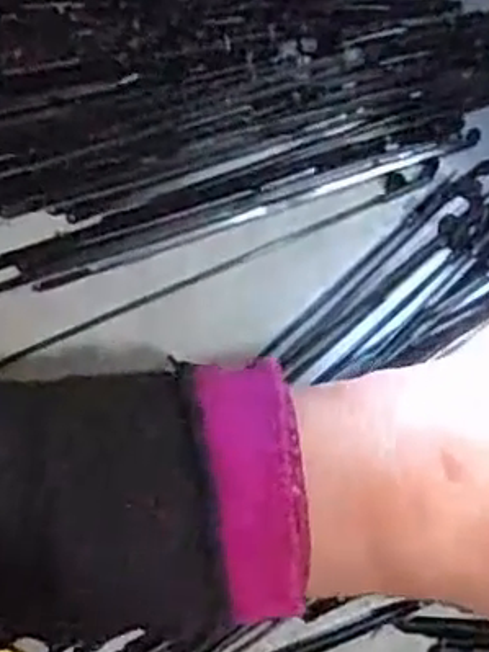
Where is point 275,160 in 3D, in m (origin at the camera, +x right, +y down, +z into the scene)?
(0.012, -0.061, 0.367)

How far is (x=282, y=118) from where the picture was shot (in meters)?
0.370

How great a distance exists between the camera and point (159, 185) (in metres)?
0.367

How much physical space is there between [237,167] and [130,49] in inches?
2.45

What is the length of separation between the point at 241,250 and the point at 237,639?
0.134 metres

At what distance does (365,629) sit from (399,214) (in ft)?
0.477

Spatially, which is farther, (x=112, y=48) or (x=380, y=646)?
(x=112, y=48)

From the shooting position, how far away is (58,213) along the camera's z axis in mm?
367

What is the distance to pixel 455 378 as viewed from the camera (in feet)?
0.832

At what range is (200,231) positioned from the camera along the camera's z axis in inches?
14.24

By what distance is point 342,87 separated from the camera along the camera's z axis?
37.2 centimetres

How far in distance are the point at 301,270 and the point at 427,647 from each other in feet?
0.435

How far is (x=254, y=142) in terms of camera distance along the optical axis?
0.369 metres

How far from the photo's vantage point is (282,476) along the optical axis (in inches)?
9.08

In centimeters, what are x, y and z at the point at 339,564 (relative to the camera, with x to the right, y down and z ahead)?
(2.1, 5.3, 22.8)

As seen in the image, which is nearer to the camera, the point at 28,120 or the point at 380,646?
the point at 380,646

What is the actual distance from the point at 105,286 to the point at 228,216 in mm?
51

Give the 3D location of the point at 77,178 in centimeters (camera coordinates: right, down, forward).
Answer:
(-6.1, -5.4, 36.9)

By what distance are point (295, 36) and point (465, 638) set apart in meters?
0.222

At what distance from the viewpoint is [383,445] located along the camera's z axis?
0.234m
